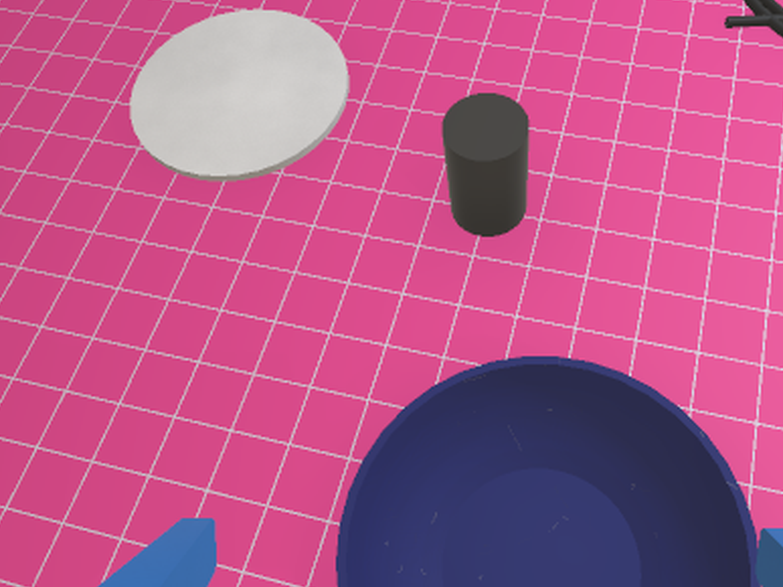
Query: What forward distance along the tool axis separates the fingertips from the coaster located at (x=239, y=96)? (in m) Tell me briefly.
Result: Estimated 0.234 m.
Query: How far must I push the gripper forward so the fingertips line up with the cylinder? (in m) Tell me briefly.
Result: About 0.142 m.
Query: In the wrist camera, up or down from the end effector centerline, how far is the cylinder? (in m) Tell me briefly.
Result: You need 0.074 m up.
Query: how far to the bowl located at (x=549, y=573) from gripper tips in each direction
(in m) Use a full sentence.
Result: Move the gripper 0.025 m to the right, 0.060 m down and 0.089 m forward.
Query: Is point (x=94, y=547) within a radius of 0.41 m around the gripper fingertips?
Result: yes
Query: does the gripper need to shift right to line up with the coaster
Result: no
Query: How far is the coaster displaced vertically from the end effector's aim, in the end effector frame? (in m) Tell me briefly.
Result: I'd say 0.104 m up.
